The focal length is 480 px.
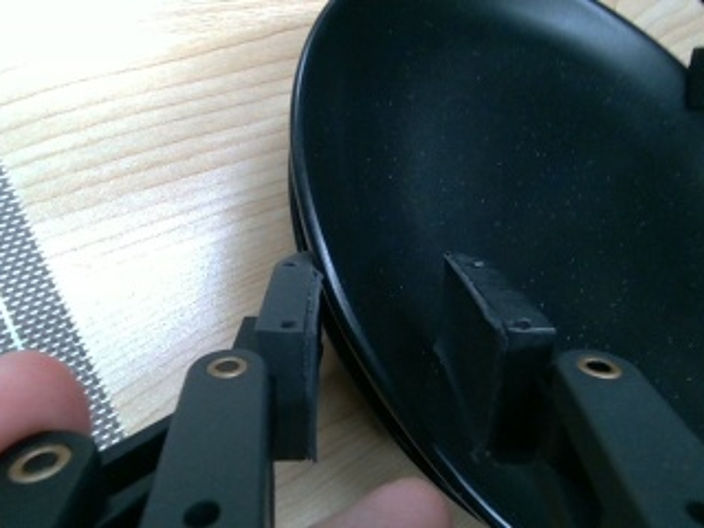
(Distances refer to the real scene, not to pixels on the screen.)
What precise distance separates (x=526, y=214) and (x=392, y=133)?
2.32 inches

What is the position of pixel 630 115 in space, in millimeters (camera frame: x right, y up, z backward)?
(117, 63, -203)

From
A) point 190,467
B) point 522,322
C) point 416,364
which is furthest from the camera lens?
point 416,364

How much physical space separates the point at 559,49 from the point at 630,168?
5.7cm

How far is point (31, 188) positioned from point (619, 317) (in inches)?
7.49

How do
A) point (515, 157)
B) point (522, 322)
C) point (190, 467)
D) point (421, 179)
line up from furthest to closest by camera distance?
point (515, 157) > point (421, 179) > point (522, 322) > point (190, 467)

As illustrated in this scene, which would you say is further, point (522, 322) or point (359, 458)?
point (359, 458)

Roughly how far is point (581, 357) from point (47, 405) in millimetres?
76

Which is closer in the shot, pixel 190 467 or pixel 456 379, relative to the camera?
pixel 190 467

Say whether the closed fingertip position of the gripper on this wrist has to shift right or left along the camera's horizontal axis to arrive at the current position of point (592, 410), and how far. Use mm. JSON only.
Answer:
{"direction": "right", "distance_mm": 24}

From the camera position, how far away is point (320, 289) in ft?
0.304

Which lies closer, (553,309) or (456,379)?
(456,379)

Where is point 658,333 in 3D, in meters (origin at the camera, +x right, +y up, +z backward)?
(0.108, -0.025, -0.170)

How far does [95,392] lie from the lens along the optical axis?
0.379 feet

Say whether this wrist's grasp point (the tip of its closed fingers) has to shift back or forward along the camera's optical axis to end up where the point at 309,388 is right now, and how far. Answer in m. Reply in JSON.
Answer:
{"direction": "back", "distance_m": 0.036}

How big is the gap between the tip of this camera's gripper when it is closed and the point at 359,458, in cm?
5.3

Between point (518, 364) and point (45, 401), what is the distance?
6.8 centimetres

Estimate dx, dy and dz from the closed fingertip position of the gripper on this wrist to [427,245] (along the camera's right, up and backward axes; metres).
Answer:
(0.016, 0.013, -0.032)

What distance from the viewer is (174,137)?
152 millimetres

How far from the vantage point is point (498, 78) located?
0.189 meters

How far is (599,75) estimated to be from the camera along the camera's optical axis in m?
0.203

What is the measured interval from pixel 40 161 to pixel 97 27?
56mm

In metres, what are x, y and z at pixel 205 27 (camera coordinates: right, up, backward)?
(-0.054, 0.088, -0.175)

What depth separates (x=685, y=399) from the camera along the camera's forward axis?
0.158 metres

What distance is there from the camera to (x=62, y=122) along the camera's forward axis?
0.139 meters

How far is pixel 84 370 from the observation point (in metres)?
0.116

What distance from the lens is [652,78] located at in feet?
0.665
